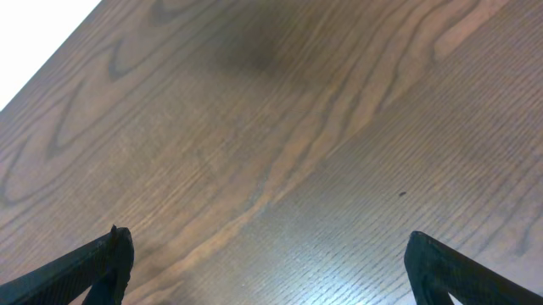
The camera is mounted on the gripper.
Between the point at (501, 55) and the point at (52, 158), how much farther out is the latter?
10.8cm.
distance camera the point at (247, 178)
30.6cm.
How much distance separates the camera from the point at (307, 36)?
30.0cm.
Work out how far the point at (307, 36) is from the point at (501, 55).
18.6cm.
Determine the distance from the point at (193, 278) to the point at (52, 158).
25.2cm.
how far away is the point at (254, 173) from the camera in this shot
30.5cm.
